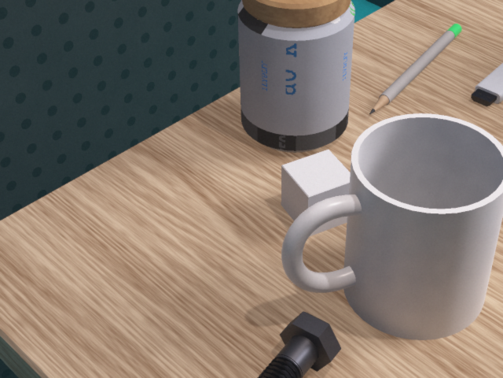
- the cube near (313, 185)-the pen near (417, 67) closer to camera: cube
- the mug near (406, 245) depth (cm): 41.0
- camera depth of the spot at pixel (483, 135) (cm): 43.5
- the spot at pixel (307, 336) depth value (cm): 42.4
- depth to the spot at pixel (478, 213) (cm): 39.9
